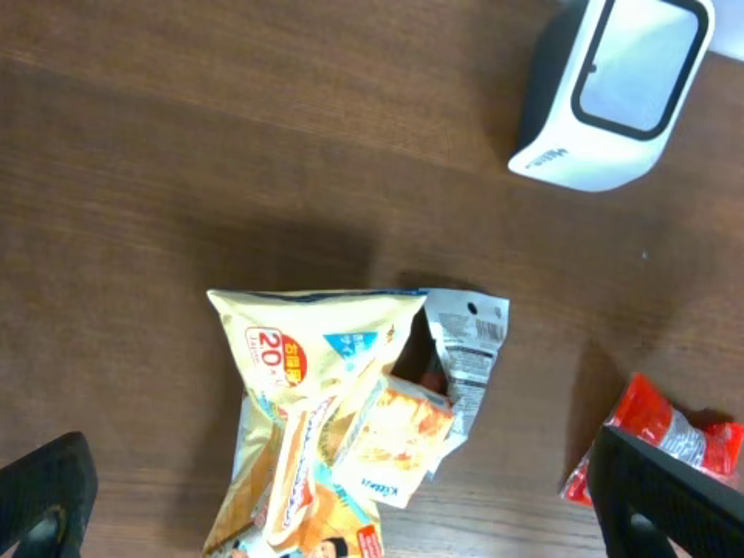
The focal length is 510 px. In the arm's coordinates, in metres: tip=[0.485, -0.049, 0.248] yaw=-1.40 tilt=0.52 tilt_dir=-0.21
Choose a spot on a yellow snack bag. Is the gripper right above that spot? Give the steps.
Yellow snack bag: at (318, 341)
Going straight down, the gripper lands at: (272, 349)
Offset right in the picture ≈ 0.026 m
Offset up in the picture ≈ 0.003 m
Picture right, in the arm's axes = (cos(yaw), sin(yaw)) = (cos(-1.40), sin(-1.40)) = (0.170, -0.985)
Picture up, in the arm's axes = (-sin(yaw), cos(yaw)) = (0.985, 0.170)
Move = offset right × picture right + offset up × picture up = 0.026 × (0.170, -0.985) + 0.003 × (0.985, 0.170) = (0.007, -0.025) m
Goal = tip + move = (0.485, -0.049) + (0.007, -0.025) = (0.492, -0.074) m
Distance to move = √(0.007² + (-0.025)²) = 0.026 m
Lined up (within 0.02 m)? 0.026 ≥ 0.02, so no
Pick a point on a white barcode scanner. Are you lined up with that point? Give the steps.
White barcode scanner: at (620, 47)
Going straight down, the gripper lands at: (272, 349)
Offset right in the picture ≈ 0.213 m
Offset up in the picture ≈ 0.188 m
Picture right, in the arm's axes = (cos(yaw), sin(yaw)) = (cos(-1.40), sin(-1.40)) = (0.170, -0.985)
Picture up, in the arm's axes = (-sin(yaw), cos(yaw)) = (0.985, 0.170)
Move = offset right × picture right + offset up × picture up = 0.213 × (0.170, -0.985) + 0.188 × (0.985, 0.170) = (0.221, -0.178) m
Goal = tip + move = (0.485, -0.049) + (0.221, -0.178) = (0.706, -0.227) m
Distance to move = √(0.221² + (-0.178)²) = 0.284 m
Lined up (within 0.02 m)? 0.284 ≥ 0.02, so no
